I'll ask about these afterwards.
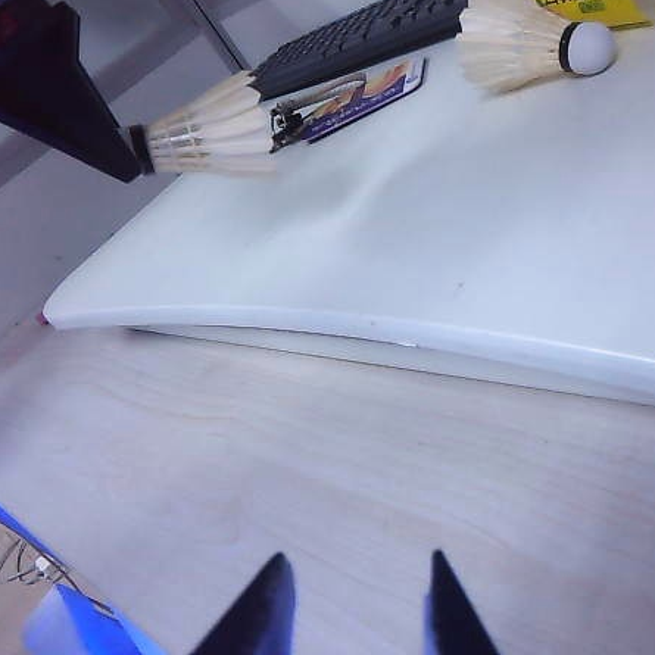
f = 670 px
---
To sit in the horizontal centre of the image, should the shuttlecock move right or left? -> left
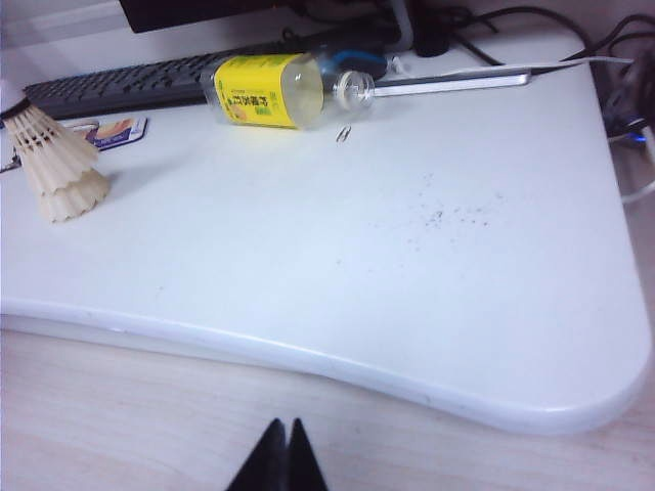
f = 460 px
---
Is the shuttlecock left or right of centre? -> left
